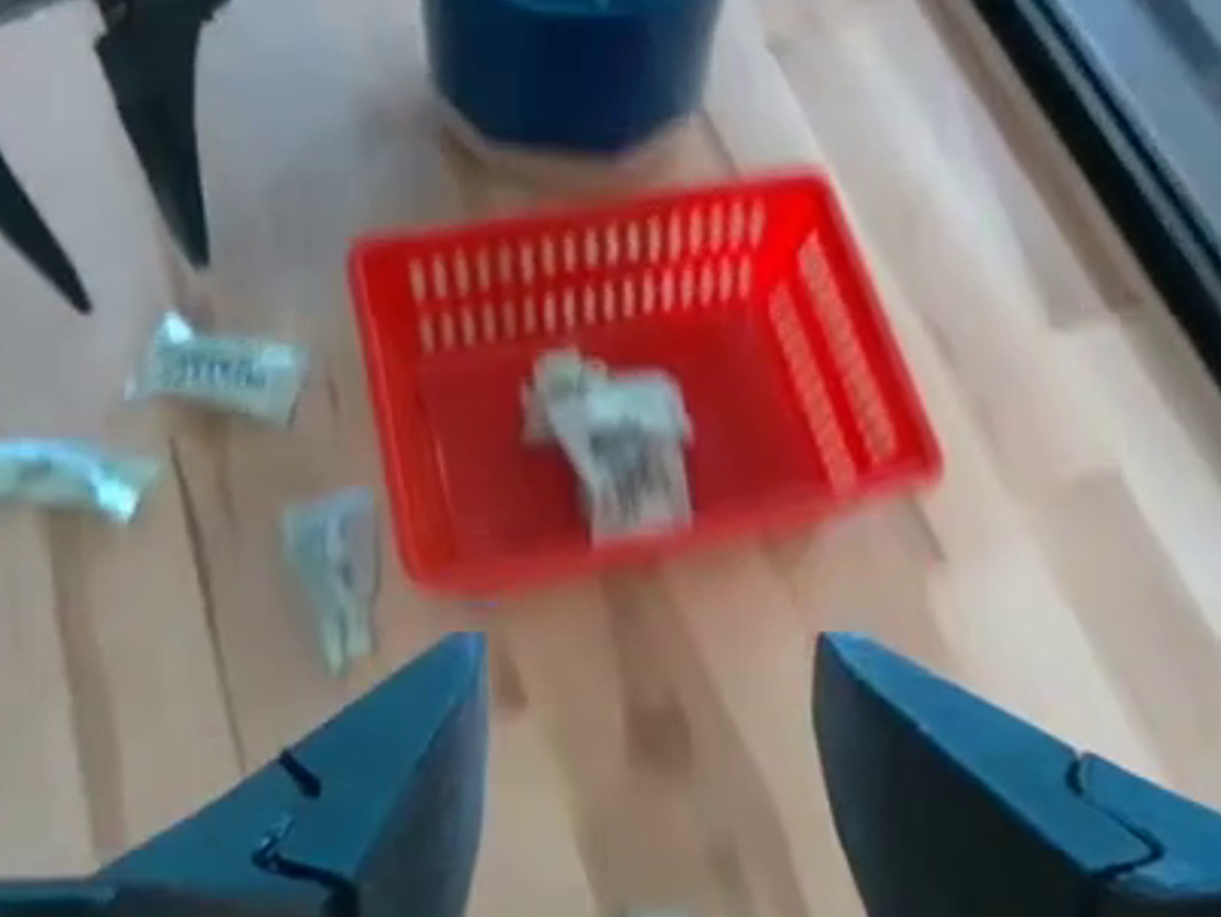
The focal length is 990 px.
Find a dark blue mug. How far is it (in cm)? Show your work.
Pixel: (569, 53)
Opposite edges: (432, 65), (706, 65)
Apparent size = 706 - 432 = 274 px
Real size ≈ 9.4 cm
Distance from the camera = focal length × real size / apparent size = 990 × 9.4 / 274 = 34.0 cm
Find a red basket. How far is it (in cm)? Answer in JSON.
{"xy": [697, 283], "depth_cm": 34.1}
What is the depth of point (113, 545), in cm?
31.3
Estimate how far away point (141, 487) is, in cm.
31.9
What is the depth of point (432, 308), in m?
0.321
